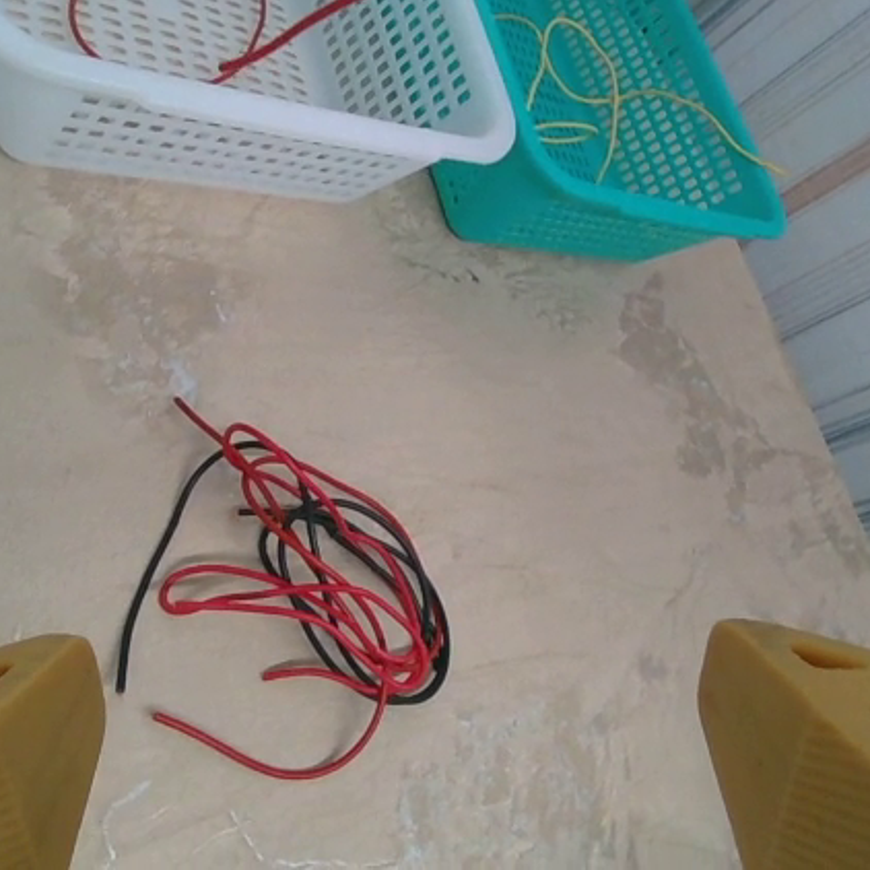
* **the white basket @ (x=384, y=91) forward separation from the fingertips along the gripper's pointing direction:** 416 millimeters
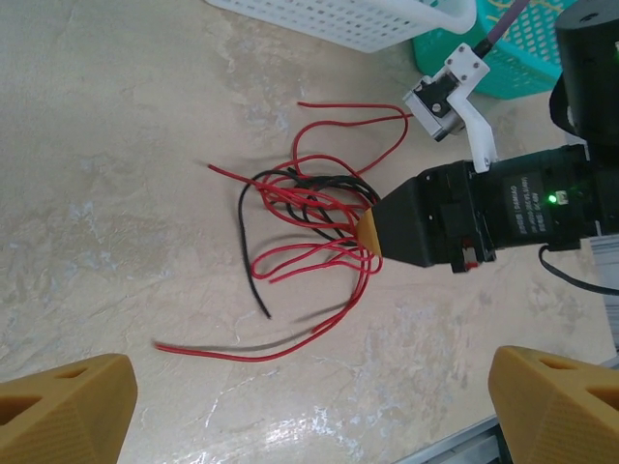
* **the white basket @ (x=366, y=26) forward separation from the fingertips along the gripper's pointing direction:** 330 millimeters
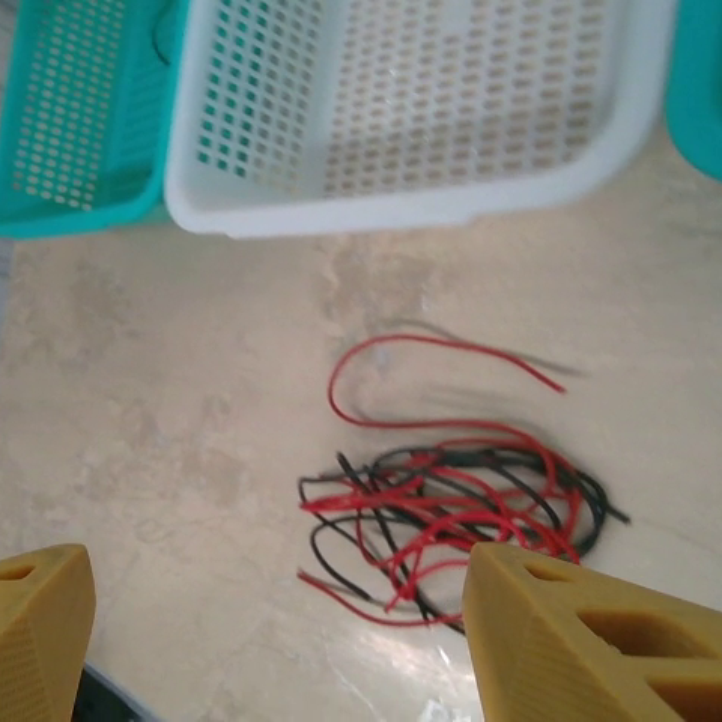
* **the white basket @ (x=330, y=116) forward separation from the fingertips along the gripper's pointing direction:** 385 millimeters
